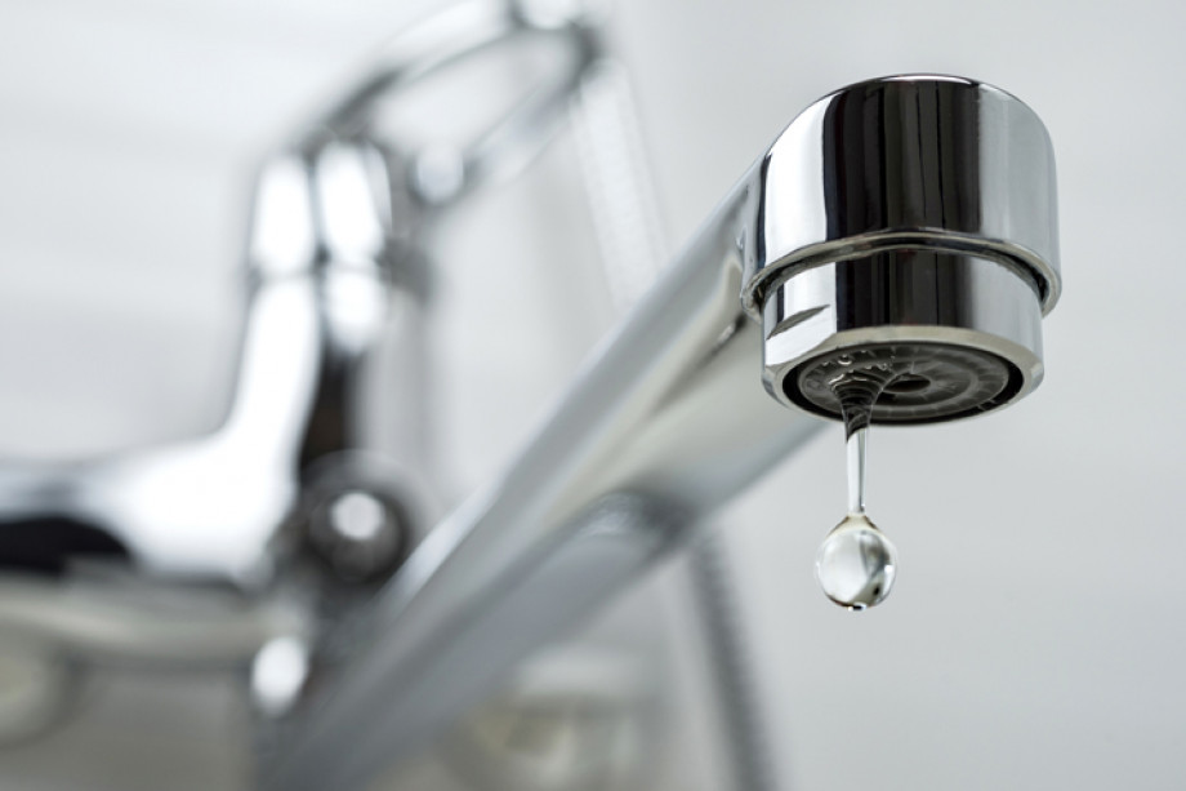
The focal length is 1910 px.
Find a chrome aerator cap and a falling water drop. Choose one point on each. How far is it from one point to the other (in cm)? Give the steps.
Chrome aerator cap: pixel (908, 250), depth ≈ 15.8 cm
Falling water drop: pixel (857, 536), depth ≈ 17.0 cm
Gap across the image ≈ 2.5 cm
Depth gap = 17.0 − 15.8 = 1.2 cm
Straight-line distance = √(gap across the image² + depth gap²) = √(2.5² + 1.2²) = 2.8 cm
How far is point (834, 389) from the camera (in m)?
0.169
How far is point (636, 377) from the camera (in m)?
0.196
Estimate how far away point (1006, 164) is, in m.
0.159
